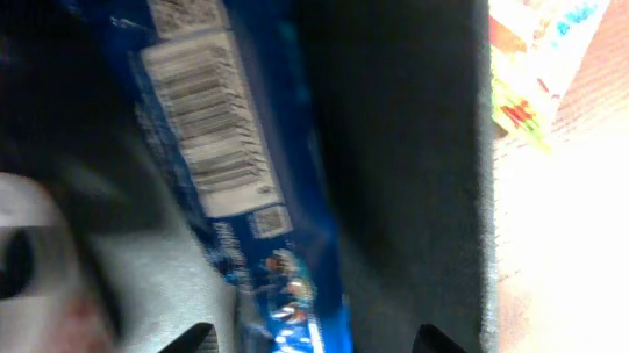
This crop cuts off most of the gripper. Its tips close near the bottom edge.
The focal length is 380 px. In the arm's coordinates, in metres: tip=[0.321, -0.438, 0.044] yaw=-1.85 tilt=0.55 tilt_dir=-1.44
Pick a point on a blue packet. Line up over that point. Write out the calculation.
Blue packet: at (201, 53)
Spot straight below the gripper: (308, 342)
Offset right in the picture ≈ -0.022 m
Offset up in the picture ≈ 0.067 m
Picture right, in the arm's axes = (cos(yaw), sin(yaw)) = (cos(-1.85), sin(-1.85)) = (-0.276, -0.961)
Picture up, in the arm's axes = (-sin(yaw), cos(yaw)) = (0.961, -0.276)
Move = offset right * picture right + offset up * picture up = -0.022 * (-0.276, -0.961) + 0.067 * (0.961, -0.276) = (0.070, 0.003) m
Goal = tip + move = (0.321, -0.438) + (0.070, 0.003) = (0.391, -0.435) m
Distance to move = sqrt(0.070^2 + 0.003^2) = 0.070 m
Lined up already (within 0.02 m)? 0.070 >= 0.02, so no
